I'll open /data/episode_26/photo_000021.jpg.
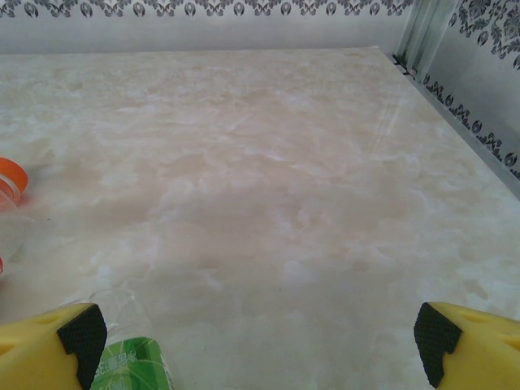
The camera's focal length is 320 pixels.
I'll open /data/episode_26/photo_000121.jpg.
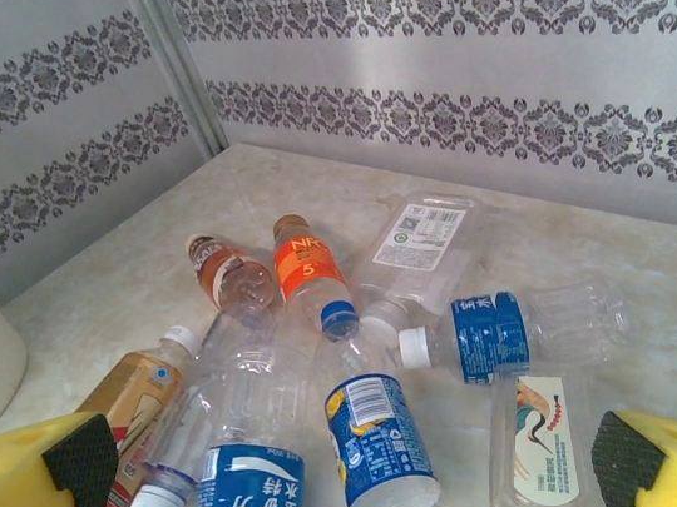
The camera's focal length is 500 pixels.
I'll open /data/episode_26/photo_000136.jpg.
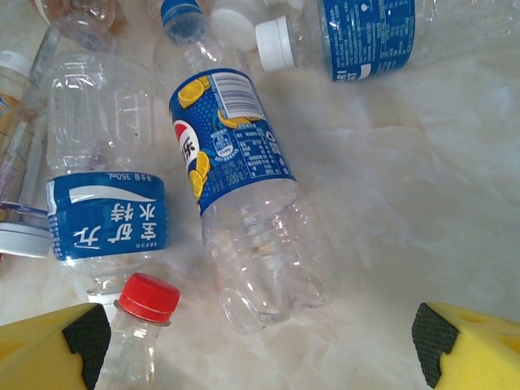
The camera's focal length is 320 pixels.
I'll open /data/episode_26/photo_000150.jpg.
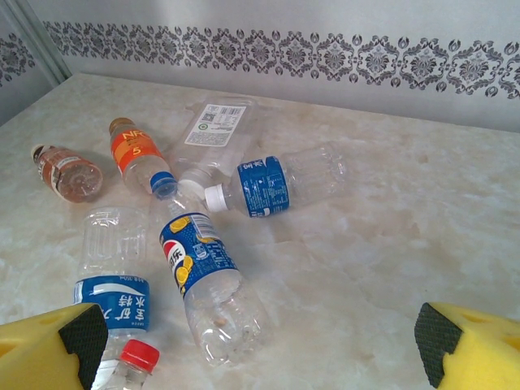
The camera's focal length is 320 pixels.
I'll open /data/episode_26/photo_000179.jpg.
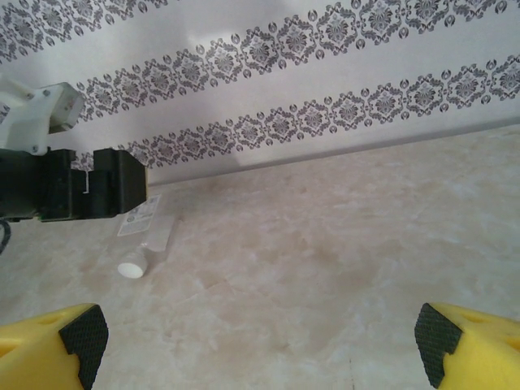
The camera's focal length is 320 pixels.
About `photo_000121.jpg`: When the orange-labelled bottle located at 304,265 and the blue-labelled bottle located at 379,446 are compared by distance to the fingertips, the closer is the blue-labelled bottle.
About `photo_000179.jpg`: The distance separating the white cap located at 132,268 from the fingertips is 16.8 inches.
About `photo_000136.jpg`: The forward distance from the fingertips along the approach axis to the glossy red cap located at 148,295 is 2.3 inches.
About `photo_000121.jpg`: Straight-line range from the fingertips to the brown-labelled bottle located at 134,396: 13.1 inches.
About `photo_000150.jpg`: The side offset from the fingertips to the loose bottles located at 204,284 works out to 1.9 inches left.
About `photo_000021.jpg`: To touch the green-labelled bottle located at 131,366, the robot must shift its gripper 1.7 inches left, 0.9 inches down and 0.1 inches forward.
